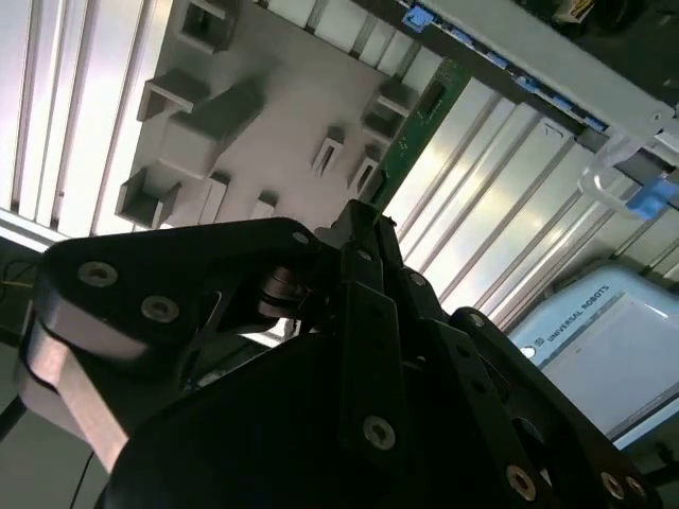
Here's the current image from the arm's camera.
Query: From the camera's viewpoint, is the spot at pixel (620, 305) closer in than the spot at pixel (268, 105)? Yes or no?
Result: no
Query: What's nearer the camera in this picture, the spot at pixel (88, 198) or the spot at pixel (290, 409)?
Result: The closer one is the spot at pixel (290, 409).
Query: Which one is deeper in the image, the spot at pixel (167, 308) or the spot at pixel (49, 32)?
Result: The spot at pixel (49, 32), I'd say.
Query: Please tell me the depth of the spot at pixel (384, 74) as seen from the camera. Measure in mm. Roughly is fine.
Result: Maybe 335 millimeters.
